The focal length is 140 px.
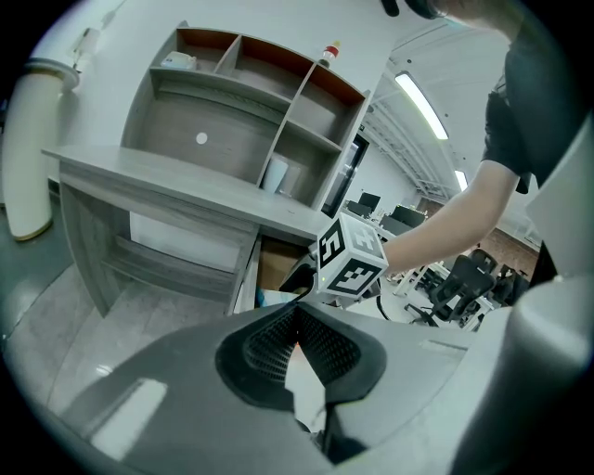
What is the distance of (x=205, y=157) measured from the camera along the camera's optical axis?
495 millimetres

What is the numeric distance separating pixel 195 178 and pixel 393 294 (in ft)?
8.693

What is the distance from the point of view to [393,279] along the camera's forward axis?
2296 mm

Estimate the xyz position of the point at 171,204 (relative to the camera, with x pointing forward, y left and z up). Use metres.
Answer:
(0.185, 0.208, 0.050)

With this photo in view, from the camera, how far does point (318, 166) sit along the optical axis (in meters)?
0.623

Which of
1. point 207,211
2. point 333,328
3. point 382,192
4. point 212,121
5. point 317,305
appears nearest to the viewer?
point 333,328

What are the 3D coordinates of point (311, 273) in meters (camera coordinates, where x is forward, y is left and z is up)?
(0.249, -0.026, -0.070)

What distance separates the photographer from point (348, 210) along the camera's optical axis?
11.374ft

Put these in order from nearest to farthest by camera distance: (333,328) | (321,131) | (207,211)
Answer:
(333,328), (207,211), (321,131)

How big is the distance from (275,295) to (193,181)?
0.286 m

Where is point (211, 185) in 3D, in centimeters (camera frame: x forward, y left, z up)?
(27.2, 18.9, 10.9)

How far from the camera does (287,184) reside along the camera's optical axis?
573 mm

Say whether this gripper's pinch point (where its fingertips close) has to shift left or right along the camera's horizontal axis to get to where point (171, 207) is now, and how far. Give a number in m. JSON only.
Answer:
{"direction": "left", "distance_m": 0.222}

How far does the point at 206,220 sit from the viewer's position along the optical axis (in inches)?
9.19

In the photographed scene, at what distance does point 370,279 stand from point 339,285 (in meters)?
0.042

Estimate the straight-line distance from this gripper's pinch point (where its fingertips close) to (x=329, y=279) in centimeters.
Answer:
5.3

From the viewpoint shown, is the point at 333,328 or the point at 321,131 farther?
the point at 321,131

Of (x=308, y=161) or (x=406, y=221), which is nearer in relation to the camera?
(x=308, y=161)

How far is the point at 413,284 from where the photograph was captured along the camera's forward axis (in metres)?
2.063

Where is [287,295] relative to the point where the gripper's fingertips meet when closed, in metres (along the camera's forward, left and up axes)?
(0.155, 0.027, -0.068)

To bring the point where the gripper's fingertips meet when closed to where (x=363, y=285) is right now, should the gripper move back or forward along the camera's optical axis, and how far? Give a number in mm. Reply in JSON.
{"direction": "forward", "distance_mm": 54}

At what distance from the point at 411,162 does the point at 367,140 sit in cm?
146.3

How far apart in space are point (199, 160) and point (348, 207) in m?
3.505

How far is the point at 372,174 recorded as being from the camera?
3.509 meters

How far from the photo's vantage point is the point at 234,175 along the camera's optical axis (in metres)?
0.558

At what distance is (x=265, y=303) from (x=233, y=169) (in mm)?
561

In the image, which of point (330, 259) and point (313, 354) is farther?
point (330, 259)
